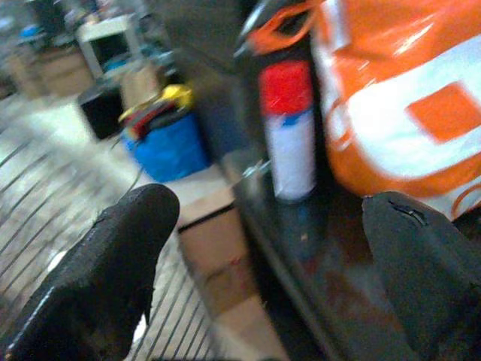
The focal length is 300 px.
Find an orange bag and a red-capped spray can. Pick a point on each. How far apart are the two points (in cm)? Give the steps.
Orange bag: at (398, 62), depth ≈ 28.5 cm
Red-capped spray can: at (286, 88), depth ≈ 36.7 cm
Difference in the image plane ≈ 9.4 cm
Depth difference = 36.7 - 28.5 = 8.2 cm
Distance = √(difference in the image plane² + depth difference²) = √(9.4² + 8.2²) = 12.5 cm
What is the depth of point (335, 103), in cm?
36.1
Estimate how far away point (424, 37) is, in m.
0.268
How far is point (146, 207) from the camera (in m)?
0.084
